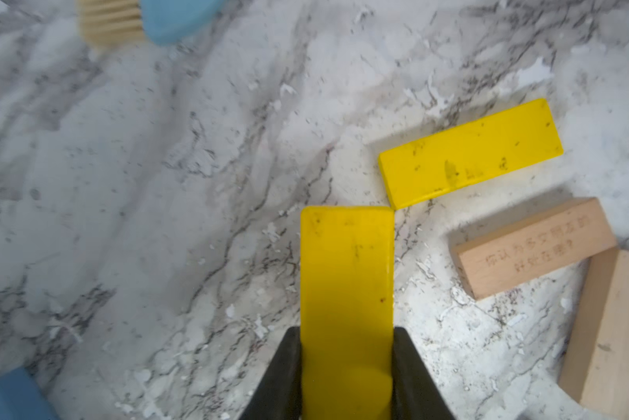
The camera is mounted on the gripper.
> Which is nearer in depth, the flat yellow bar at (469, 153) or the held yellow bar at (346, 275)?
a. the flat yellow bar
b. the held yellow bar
b
